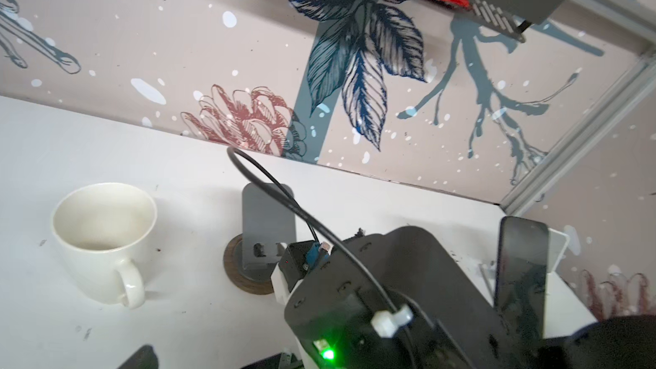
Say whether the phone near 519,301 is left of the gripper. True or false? false
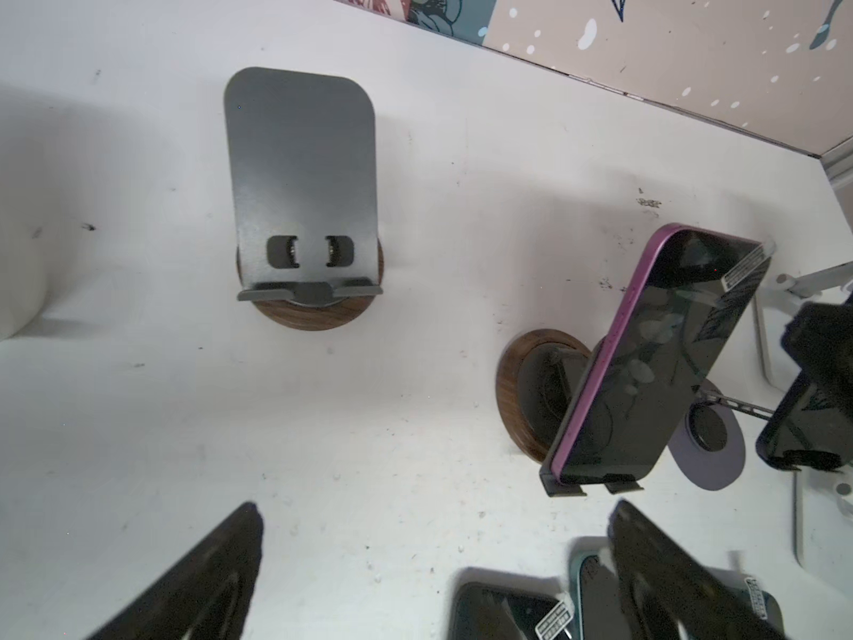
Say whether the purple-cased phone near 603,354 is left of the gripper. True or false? false
